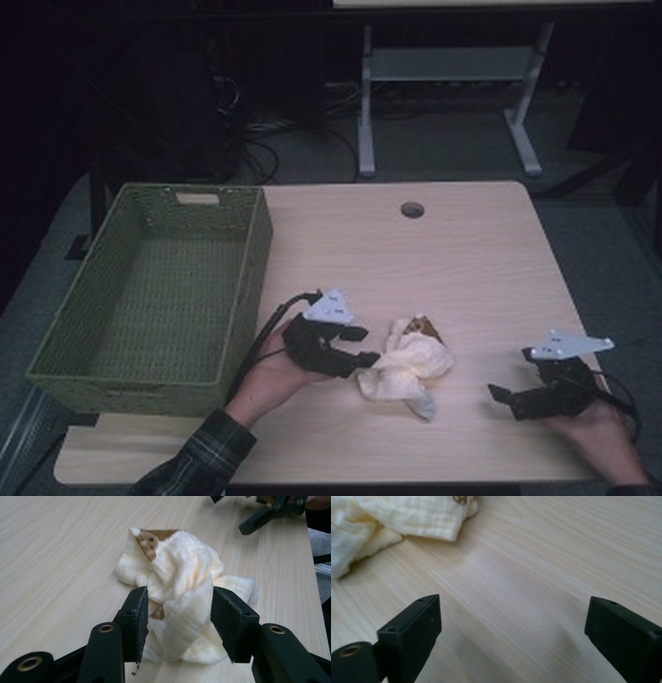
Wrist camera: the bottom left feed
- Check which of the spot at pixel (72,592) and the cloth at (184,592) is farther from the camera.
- the spot at pixel (72,592)
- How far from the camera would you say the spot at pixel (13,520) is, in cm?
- 24.2 centimeters
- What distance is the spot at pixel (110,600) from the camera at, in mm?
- 185 millimeters
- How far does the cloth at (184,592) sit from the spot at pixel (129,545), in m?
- 0.092 meters
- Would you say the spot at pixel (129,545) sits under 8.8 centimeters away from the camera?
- nope
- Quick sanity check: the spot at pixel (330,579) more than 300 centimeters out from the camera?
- nope
